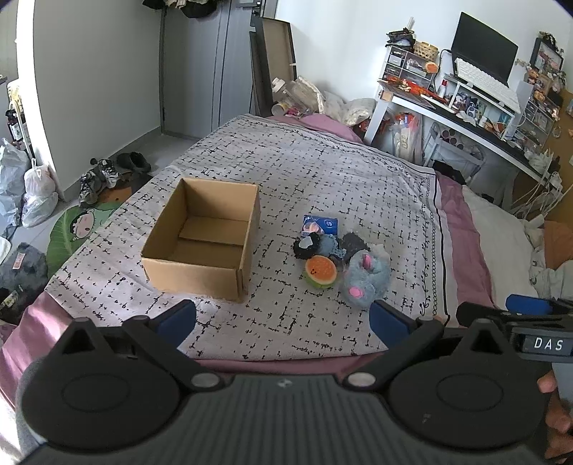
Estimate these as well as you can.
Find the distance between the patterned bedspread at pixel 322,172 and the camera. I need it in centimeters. 72.3 cm
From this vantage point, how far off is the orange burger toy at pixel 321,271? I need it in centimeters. 43.4 cm
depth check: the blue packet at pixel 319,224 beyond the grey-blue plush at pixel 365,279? yes
